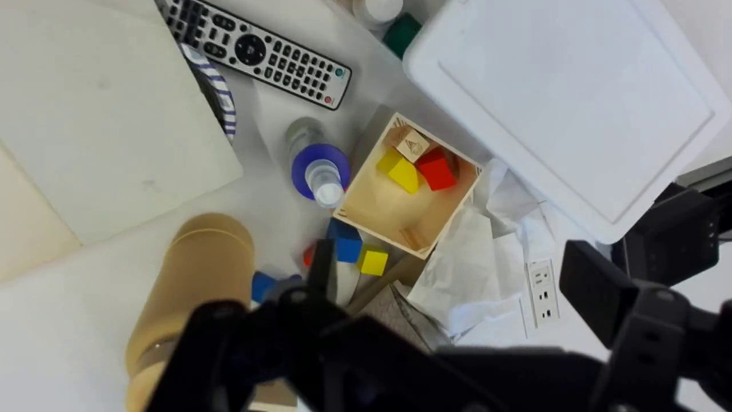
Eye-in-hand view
**Question:** Can you measure pixel (6,128) to the small wooden tray at pixel (372,229)?
**Answer:** That's roughly 0.352 m.

**Question:** If you measured from the camera, would pixel (266,199) or pixel (6,128) be closer?
**Answer:** pixel (6,128)

**Question:** Estimate the distance from the camera to pixel (237,82).
**Answer:** It's 0.436 m away.

**Question:** Does the camera see the small wooden tray at pixel (372,229) at a greater distance than pixel (242,30)?
**Answer:** Yes.

**Question:** How far does the camera sit from pixel (426,126)?
**Answer:** That's 0.501 m.

**Question:** Need depth of pixel (430,191) from the camera.
**Answer:** About 0.536 m from the camera.

**Question:** In three-dimensional space, how far apart are pixel (266,199) and pixel (237,82)?
**Answer:** ~0.134 m

